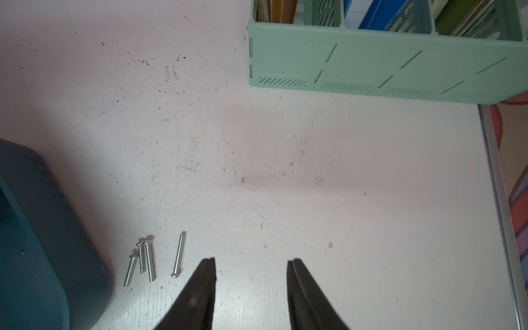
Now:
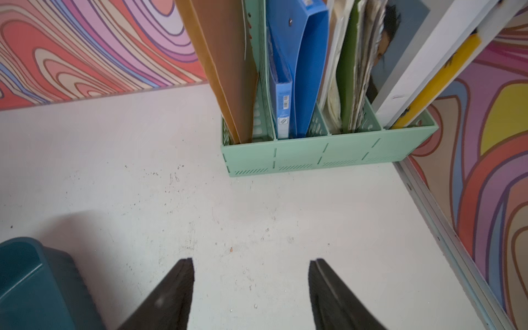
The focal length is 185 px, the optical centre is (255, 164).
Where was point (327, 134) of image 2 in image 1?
[432, 31]
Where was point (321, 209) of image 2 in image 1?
[364, 151]
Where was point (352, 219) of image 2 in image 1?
[401, 169]
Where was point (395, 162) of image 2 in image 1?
[480, 106]
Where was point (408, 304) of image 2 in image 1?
[439, 272]
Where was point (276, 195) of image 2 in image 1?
[309, 122]
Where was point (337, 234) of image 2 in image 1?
[377, 184]
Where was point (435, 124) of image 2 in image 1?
out of view
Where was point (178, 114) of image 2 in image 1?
out of view
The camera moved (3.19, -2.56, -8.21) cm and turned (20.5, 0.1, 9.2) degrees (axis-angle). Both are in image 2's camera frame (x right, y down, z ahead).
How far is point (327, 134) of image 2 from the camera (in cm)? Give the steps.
In image 1: (432, 31)
Lens distortion: small, but non-square pixels can throw off triangulation
Depth ≈ 27.6 cm
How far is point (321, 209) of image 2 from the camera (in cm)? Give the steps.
In image 1: (364, 151)
Lens distortion: small
Corrected for the turn = (364, 151) rotated by (-20.5, -0.1, -9.2) degrees = (368, 200)
Shift in x = 368 − 321 = 47 px
Pixels from centre = 368 − 255 = 113 px
Depth = (focal length × move right − pixels from centre × move ahead) / shift = (185 × 3.19 − 113 × (-8.21)) / 47 = (590.15 − (-927.73)) / 47 = 1517.88 / 47 = 32.3 cm
